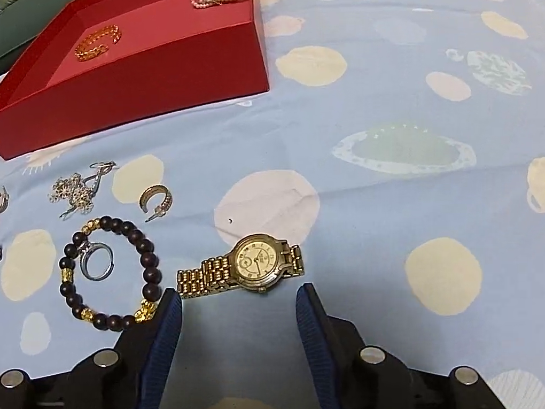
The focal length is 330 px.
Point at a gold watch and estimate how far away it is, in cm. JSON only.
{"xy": [258, 261], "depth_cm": 12.7}
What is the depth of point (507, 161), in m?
0.127
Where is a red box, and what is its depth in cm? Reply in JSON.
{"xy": [178, 56], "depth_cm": 16.9}
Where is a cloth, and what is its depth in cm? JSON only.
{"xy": [454, 145], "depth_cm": 14.1}
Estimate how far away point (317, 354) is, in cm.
8.8
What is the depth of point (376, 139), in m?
0.155
